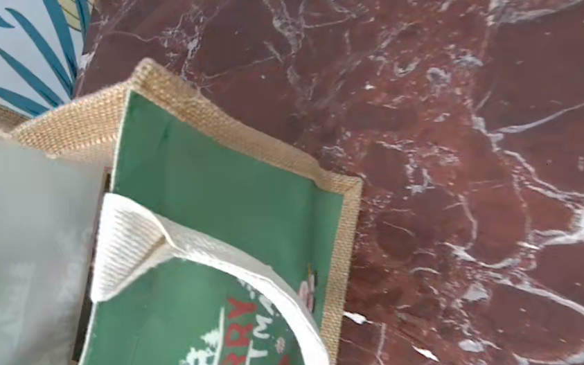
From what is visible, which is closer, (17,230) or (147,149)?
(147,149)

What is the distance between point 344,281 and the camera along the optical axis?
1.206ft

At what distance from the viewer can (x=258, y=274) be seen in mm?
193

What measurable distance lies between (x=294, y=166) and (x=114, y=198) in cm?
14.8

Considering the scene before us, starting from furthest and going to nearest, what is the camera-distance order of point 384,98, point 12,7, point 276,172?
point 12,7, point 384,98, point 276,172

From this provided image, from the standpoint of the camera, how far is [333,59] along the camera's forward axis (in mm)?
411

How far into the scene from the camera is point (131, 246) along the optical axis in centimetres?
17.2

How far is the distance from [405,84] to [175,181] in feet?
0.756

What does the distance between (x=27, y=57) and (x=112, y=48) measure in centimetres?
13.8

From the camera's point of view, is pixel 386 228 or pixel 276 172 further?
pixel 386 228

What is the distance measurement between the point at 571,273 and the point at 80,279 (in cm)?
33.2

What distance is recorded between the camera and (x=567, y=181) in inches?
12.80

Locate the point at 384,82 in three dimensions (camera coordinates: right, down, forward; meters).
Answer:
(0.066, -0.071, 0.388)

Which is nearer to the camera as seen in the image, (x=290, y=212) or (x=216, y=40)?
(x=290, y=212)

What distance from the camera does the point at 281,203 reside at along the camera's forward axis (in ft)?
0.950

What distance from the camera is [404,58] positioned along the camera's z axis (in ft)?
1.262

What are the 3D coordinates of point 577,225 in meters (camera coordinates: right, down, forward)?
(0.163, 0.025, 0.318)

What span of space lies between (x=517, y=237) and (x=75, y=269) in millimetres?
311

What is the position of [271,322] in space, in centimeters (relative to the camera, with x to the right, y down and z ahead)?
(-1.4, 7.7, 27.5)

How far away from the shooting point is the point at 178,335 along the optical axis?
208 mm

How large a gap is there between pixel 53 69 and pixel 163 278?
0.540 m

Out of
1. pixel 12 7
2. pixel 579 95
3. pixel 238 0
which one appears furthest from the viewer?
pixel 12 7

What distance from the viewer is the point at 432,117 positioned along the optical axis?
1.205 feet
